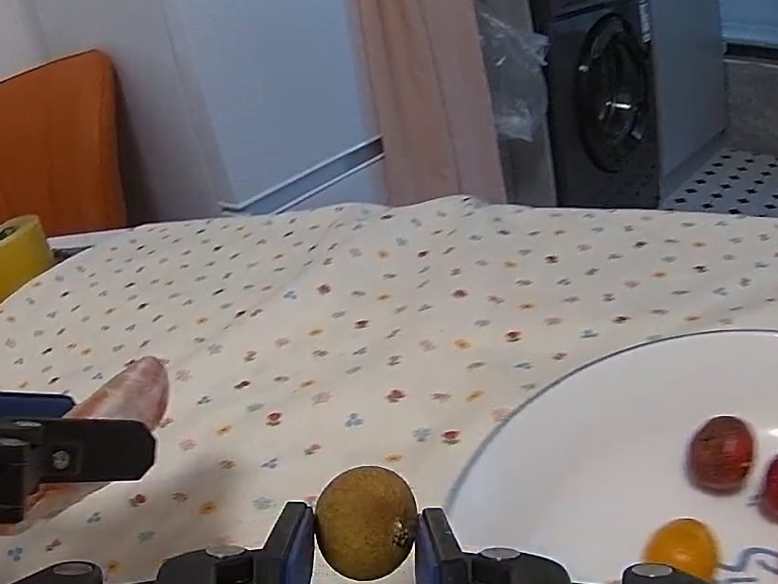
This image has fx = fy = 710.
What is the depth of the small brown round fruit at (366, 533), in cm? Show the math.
Real size ≈ 2.4 cm
Opposite edges: (366, 466), (366, 581)
Size in pixels = 581 − 466 = 115 px
Distance = focal length × real size ÷ size in pixels = 710 × 2.4 ÷ 115 = 14.8 cm
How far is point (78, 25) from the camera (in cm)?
109.3
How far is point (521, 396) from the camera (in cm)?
29.2
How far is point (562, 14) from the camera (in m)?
1.470
